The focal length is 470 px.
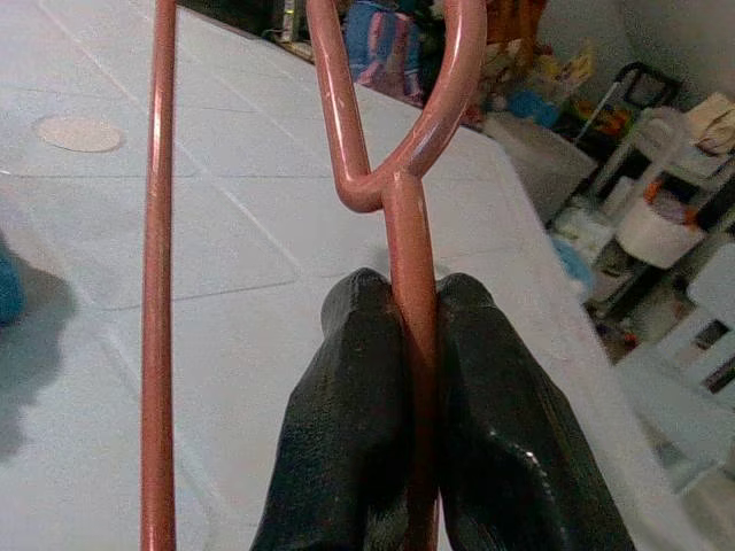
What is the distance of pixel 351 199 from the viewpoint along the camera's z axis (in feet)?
0.334

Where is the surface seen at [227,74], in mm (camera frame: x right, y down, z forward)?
(-154, -219, 523)

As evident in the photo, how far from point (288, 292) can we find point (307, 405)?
0.687ft

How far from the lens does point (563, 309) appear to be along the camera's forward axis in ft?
1.267

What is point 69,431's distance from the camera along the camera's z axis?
168 mm

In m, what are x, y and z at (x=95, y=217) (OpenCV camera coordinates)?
(-0.152, -0.029, 0.264)

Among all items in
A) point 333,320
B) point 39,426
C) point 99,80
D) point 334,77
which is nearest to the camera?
point 333,320

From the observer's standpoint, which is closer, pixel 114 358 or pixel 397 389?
pixel 397 389

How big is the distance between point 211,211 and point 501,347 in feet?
0.888

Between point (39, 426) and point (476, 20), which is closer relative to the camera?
point (476, 20)

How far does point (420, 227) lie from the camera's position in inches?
3.46

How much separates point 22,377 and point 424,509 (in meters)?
0.171

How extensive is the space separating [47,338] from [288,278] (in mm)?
124

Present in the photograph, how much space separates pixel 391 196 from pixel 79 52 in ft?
1.545

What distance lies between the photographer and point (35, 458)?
0.158m

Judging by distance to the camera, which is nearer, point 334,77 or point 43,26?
point 334,77

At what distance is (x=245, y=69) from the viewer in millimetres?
559

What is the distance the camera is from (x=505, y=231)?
0.469 meters

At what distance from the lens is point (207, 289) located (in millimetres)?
248

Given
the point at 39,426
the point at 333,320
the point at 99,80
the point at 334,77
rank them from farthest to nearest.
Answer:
1. the point at 99,80
2. the point at 39,426
3. the point at 334,77
4. the point at 333,320

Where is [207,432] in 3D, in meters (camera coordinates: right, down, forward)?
(-0.063, 0.065, 0.186)

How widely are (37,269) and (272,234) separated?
0.430 feet

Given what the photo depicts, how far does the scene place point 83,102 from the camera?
36.1cm
